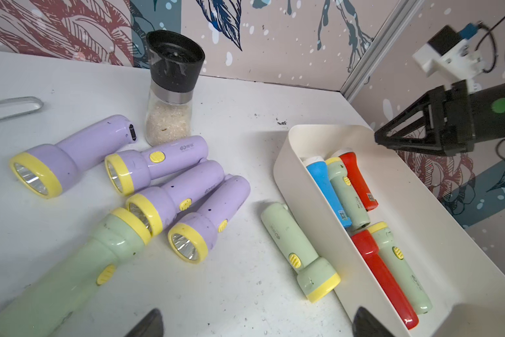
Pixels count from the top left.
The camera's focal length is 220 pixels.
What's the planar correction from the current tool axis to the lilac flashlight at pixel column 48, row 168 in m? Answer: left by 0.195, up by 0.014
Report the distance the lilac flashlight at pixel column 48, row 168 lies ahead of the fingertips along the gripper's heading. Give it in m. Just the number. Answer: 0.130
